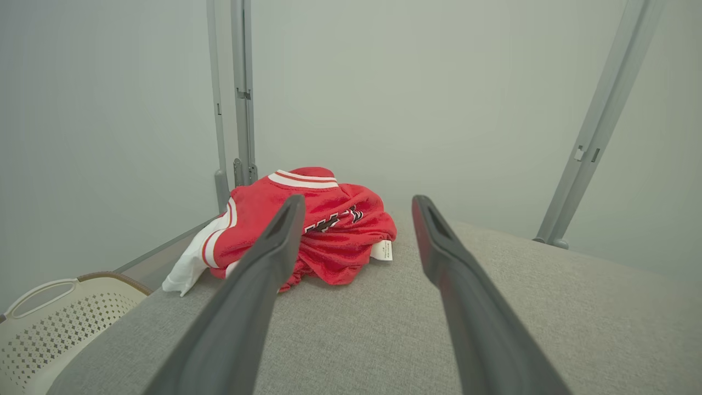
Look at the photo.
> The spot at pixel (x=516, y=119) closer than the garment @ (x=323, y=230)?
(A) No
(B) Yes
A
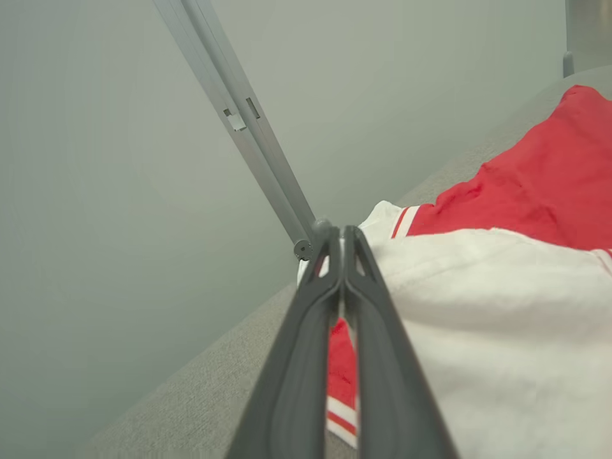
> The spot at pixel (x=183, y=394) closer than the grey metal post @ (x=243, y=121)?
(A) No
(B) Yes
B
